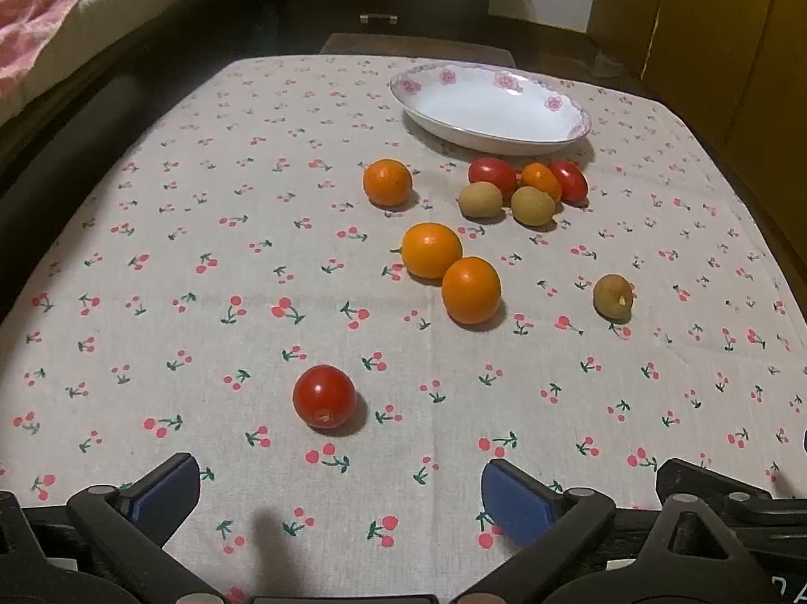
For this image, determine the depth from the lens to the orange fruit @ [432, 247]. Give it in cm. Roughly 26.4 cm.
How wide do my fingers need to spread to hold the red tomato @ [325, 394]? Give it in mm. Roughly 29 mm.
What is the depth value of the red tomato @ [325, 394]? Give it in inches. Roughly 8.2 in.
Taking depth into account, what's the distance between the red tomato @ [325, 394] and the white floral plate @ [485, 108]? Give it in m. Roughly 0.370 m.
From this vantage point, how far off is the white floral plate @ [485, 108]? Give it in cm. Roughly 42.1 cm.
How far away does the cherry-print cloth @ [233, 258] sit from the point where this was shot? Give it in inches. Roughly 11.5 in.
